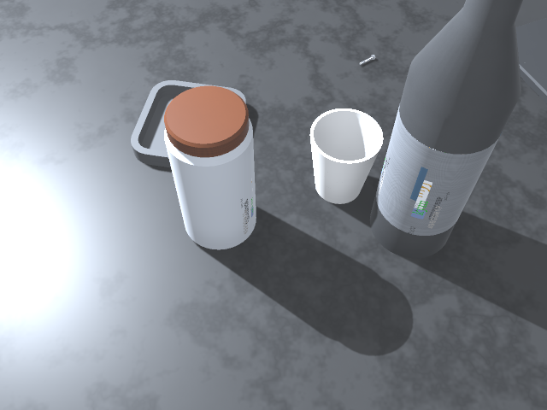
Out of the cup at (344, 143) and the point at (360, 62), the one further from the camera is the point at (360, 62).
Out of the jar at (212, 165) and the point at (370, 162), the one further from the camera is the point at (370, 162).
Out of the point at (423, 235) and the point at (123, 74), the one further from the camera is the point at (123, 74).
